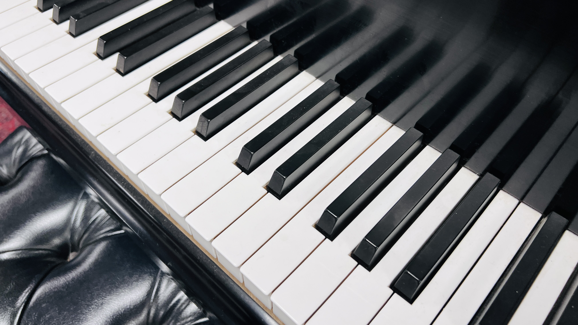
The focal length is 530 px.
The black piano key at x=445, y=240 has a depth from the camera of 12.1 inches.
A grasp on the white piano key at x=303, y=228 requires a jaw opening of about 0.8 inches.
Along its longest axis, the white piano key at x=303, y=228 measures 5.0 inches.
